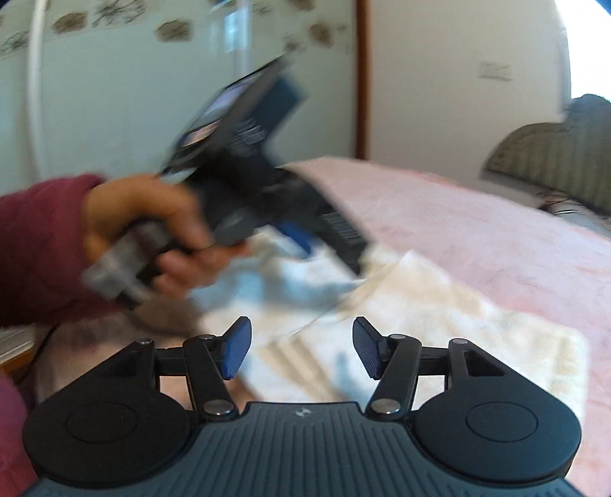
From the camera's point of view, which is nearer: the surface at (243, 117) or the surface at (480, 90)? Tell me briefly.
It's the surface at (243, 117).
What's the range from the camera to the surface at (273, 286)? Tell me briefly.
Looks like 11.1 inches.
How much distance separates the camera from the surface at (239, 277)? Tell me briefly.
It's about 11.6 inches away.
Straight-line distance, the surface at (480, 90) to the surface at (398, 104)? Tell me briefly.
approx 19.5 inches
The surface at (398, 104) closer than 36 inches to the lens?
nope
Depth check: which is nearer the camera, the surface at (200, 350) or the surface at (127, 330)? Tell me briefly.
The surface at (200, 350) is closer.
